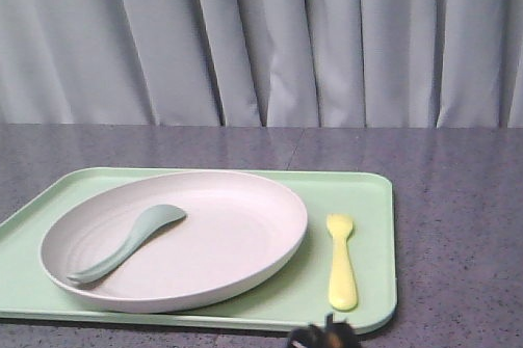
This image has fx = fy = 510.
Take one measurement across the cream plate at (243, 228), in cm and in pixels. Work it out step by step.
Real size ≈ 21.6 cm
Opposite edges: (42, 265), (307, 219)
Size in pixels = √((307 - 42)² + (265 - 219)²) = 269 px
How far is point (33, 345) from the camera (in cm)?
37.0
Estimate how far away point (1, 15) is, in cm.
75.0
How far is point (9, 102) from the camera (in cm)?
82.2
